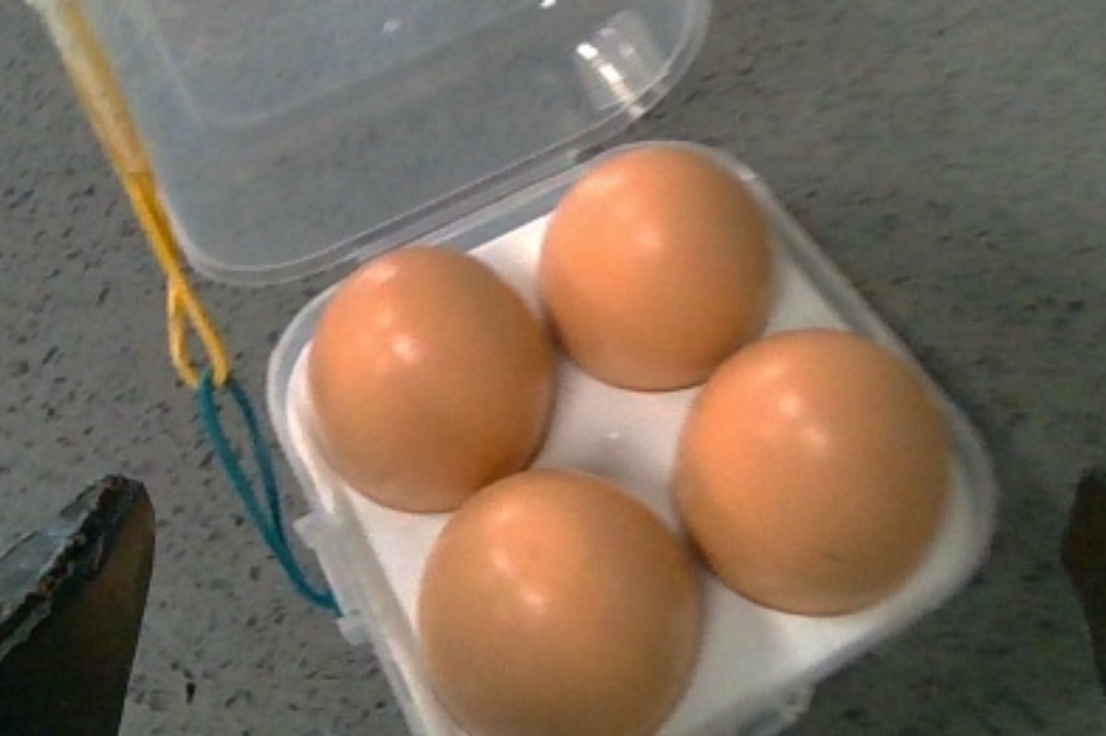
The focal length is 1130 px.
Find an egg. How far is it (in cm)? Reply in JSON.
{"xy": [816, 441], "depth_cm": 16.1}
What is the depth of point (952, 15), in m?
0.289
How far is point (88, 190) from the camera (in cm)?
27.7
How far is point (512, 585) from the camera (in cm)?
15.4
